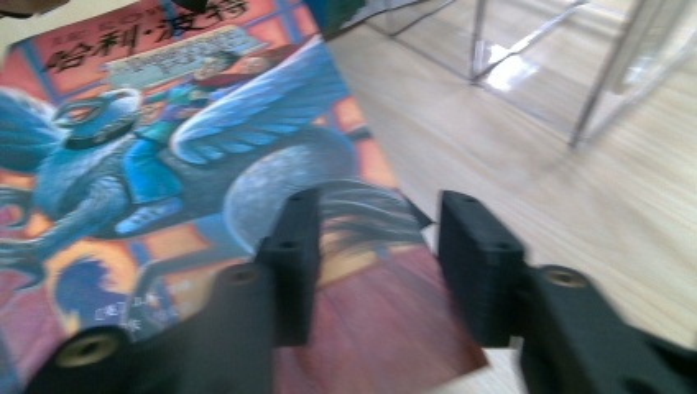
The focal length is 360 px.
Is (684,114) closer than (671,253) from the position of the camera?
No

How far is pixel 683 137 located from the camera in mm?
200

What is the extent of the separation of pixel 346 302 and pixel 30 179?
13.1cm

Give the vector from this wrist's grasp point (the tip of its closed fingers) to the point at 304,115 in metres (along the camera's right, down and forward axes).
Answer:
(-0.025, -0.036, 0.019)

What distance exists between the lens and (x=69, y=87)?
16.5 centimetres

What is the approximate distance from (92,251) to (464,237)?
0.110 metres

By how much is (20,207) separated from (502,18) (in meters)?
0.314

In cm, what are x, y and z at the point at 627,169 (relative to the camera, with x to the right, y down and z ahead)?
(15.2, -1.4, 19.3)

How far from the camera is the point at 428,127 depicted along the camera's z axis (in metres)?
0.226

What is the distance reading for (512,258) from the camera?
69 millimetres

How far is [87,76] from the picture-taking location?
168mm

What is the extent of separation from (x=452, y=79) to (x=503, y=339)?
20.9 centimetres

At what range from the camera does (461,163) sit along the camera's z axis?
0.209 meters

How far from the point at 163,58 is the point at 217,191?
0.319 feet

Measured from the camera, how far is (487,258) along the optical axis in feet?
0.228

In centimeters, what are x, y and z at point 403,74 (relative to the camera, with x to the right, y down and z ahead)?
(4.0, -8.7, 25.5)

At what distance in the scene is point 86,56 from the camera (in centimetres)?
17.4

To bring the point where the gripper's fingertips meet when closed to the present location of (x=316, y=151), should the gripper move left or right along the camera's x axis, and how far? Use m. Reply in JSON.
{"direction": "left", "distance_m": 0.019}

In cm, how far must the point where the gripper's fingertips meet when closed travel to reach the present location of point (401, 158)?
11.0

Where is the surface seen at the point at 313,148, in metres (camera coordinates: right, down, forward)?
(-0.011, -0.016, 0.119)

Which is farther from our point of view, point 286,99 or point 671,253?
point 671,253

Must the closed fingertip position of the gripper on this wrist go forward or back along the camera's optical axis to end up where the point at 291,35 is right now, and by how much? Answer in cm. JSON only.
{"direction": "forward", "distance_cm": 5.6}

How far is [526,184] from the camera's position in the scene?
196mm

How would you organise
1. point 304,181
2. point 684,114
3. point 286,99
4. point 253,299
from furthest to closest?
point 684,114 → point 286,99 → point 304,181 → point 253,299

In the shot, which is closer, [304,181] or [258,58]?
[304,181]

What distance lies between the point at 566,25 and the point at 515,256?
10.70 inches

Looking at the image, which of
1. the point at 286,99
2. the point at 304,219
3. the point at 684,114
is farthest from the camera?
the point at 684,114
